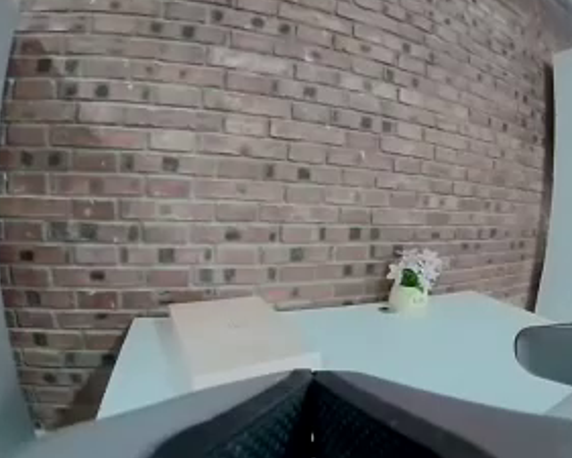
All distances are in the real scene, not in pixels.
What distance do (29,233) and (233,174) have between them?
0.540 meters

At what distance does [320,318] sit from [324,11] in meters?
0.903

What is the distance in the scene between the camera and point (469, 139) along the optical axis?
103.6cm

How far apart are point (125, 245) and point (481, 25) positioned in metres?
1.532

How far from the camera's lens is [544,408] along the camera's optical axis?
0.407 m

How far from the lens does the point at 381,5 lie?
0.845 m

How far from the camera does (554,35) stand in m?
1.194

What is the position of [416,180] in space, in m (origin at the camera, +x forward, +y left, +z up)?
(0.976, -0.439, 0.166)

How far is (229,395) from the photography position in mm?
89

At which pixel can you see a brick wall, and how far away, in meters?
[261,55], 0.759 meters

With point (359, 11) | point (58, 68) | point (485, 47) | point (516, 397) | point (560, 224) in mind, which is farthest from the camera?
point (560, 224)

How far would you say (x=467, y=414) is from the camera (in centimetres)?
6.7

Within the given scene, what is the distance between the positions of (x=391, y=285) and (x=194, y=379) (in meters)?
0.751

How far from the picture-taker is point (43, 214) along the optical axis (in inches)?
25.56

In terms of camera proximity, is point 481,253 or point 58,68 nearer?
point 58,68

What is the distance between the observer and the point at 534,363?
0.538 ft

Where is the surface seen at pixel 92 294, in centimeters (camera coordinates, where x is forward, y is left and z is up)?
(71.2, 49.5, -16.7)

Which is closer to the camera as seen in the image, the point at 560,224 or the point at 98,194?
the point at 98,194

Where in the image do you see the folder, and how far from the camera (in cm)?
(239, 336), 58.5 cm
